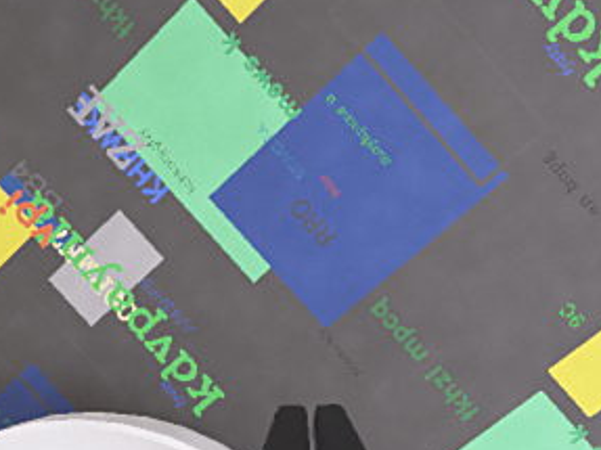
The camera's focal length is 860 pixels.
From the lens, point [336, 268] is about 331 millimeters away.
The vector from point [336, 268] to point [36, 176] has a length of 126 millimeters.
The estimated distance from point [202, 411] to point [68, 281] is 77 millimeters.
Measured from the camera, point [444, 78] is 312 millimeters away.
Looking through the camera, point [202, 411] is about 351 millimeters away.
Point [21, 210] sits 349 millimeters from the camera.
